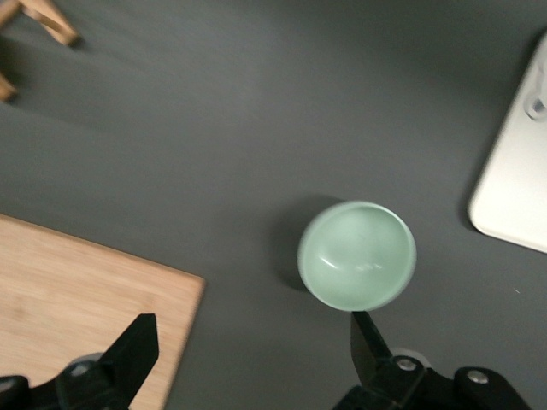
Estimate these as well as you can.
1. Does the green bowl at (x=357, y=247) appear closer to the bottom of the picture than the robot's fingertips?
No
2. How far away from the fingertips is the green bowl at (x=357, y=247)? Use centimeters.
29.6
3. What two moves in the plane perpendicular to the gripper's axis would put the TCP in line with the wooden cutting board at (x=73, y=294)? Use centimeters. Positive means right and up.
(-25.5, -7.2)
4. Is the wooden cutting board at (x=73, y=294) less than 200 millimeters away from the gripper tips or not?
No
